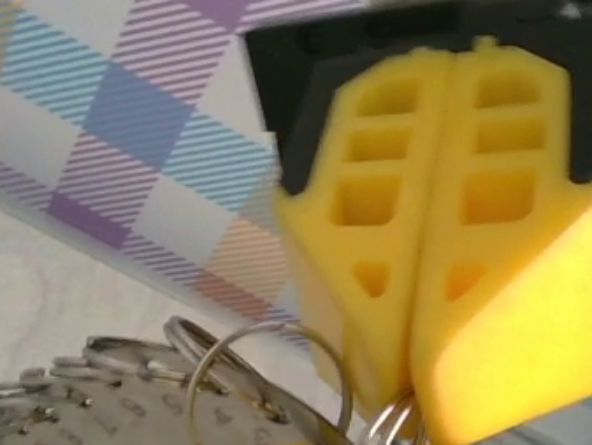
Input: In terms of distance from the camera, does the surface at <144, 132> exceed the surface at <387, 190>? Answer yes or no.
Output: Yes
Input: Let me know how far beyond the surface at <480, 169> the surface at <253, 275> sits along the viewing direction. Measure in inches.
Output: 26.9 inches
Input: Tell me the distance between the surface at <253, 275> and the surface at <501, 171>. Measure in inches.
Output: 27.2 inches
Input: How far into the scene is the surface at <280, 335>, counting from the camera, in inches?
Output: 29.6 inches
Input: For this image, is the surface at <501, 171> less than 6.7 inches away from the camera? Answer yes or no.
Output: Yes
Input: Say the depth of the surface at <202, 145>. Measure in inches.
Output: 27.3 inches
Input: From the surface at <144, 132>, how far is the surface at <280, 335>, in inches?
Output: 10.0 inches
